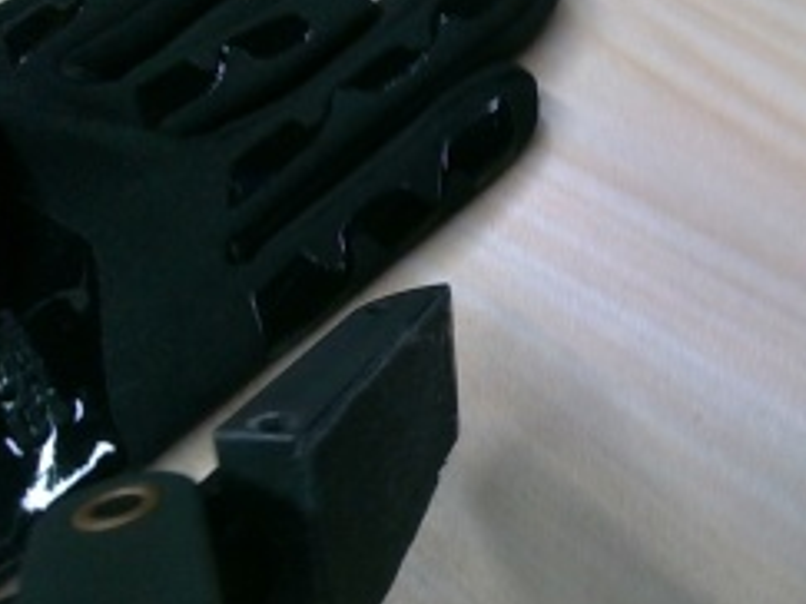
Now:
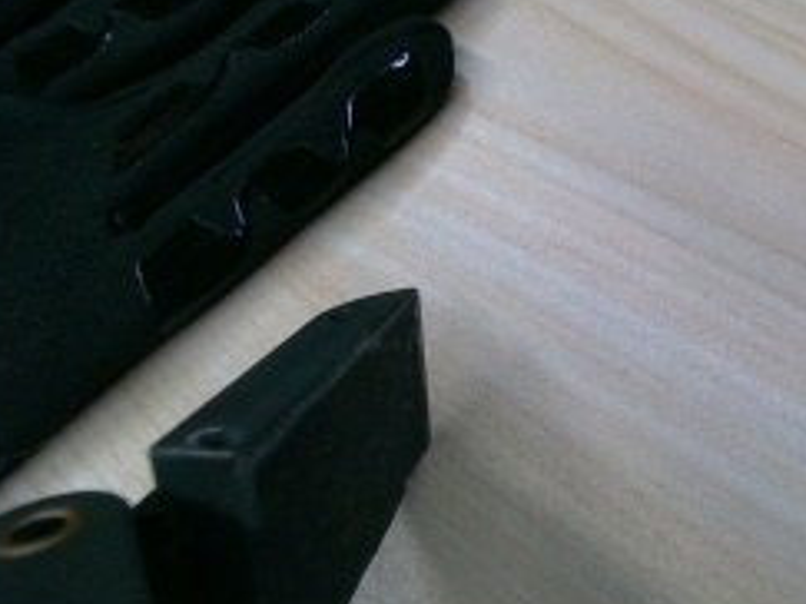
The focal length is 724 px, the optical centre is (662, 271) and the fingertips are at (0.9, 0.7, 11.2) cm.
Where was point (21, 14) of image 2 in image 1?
[139, 47]
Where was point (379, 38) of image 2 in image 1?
[474, 83]
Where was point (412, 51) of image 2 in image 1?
[503, 97]
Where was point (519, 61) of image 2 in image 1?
[596, 107]
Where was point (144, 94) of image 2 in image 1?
[254, 129]
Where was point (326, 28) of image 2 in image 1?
[425, 72]
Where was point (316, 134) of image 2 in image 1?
[416, 175]
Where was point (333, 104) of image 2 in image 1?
[431, 146]
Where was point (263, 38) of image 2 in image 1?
[365, 79]
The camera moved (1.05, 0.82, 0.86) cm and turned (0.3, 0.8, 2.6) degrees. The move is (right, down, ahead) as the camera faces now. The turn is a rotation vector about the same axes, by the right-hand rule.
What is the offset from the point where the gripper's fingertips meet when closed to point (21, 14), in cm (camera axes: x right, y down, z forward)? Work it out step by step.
Match in image 1: (139, 47)
Lens distortion: small
Without the rotation = (139, 47) rotated by (-0.3, -0.8, -2.6) degrees = (115, 73)
Disparity in x = 115 − 21 = 94 px
Pixels from centre = 115 − 662 = -547 px
Depth = (focal length × move right − pixels from centre × move ahead) ÷ disparity = (724 × 1.05 − (-547) × 0.86) ÷ 94 = (760.2 − (-470.42)) ÷ 94 = 1230.62 ÷ 94 = 13.1 cm
Right of the camera = (x − centre x) × depth ÷ focal length = (21 − 662) × 13.1 ÷ 724 = -11.6 cm
Down from the camera = (y − centre y) × depth ÷ focal length = (14 − 271) × 13.1 ÷ 724 = -4.7 cm
Offset = (right, down, depth) − fingertips = (-11.6, -4.7, 13.1) − (0.9, 0.7, 11.2) = (-12.5, -5.4, 1.9) cm
Is that point where the fingertips would close? no
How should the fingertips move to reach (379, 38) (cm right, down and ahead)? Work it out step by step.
Match in image 1: (474, 83)
Lens distortion: small
Without the rotation = (474, 83) rotated by (-0.3, -0.8, -2.6) degrees = (455, 95)
Disparity in x = 455 − 379 = 76 px
Pixels from centre = 455 − 662 = -207 px
Depth = (focal length × move right − pixels from centre × move ahead) ÷ disparity = (724 × 1.05 − (-207) × 0.86) ÷ 76 = (760.2 − (-178.02)) ÷ 76 = 938.22 ÷ 76 = 12.3 cm
Right of the camera = (x − centre x) × depth ÷ focal length = (379 − 662) × 12.3 ÷ 724 = -4.8 cm
Down from the camera = (y − centre y) × depth ÷ focal length = (38 − 271) × 12.3 ÷ 724 = -4.0 cm
Offset = (right, down, depth) − fingertips = (-4.8, -4.0, 12.3) − (0.9, 0.7, 11.2) = (-5.7, -4.7, 1.1) cm
Is that point where the fingertips would close? no
